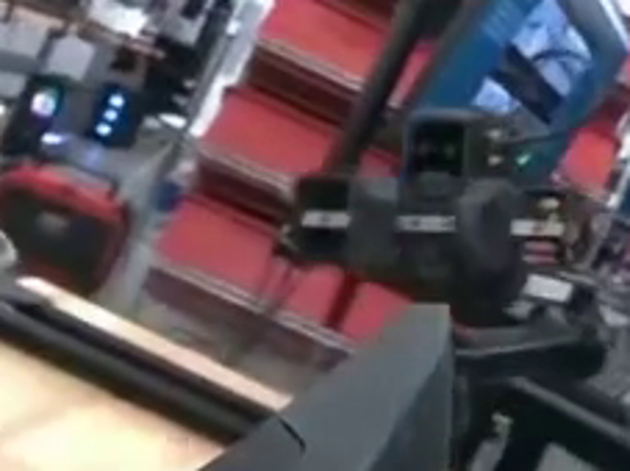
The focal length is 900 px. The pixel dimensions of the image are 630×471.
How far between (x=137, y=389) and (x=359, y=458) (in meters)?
0.740

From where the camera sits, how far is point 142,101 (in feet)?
16.698

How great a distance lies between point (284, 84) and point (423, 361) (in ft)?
9.332

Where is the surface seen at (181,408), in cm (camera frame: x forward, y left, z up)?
(77.7, 10.4, -14.1)

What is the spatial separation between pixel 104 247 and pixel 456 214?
3031mm

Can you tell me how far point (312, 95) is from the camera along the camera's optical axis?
2.861 m

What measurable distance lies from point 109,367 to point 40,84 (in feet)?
14.407

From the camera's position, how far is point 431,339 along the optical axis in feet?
0.305

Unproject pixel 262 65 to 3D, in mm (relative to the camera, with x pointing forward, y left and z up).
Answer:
(2890, 155, 539)

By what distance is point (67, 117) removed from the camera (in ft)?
16.343

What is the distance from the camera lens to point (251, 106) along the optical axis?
2.875 m

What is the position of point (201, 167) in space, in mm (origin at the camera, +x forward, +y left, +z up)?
(2878, 336, 212)

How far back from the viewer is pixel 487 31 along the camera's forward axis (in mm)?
1442

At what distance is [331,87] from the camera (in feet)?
9.326

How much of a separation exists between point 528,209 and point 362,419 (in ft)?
1.775

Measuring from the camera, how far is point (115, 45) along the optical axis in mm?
5031

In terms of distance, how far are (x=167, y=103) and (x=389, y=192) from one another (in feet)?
15.518

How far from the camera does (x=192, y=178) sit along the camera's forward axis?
2.887 m
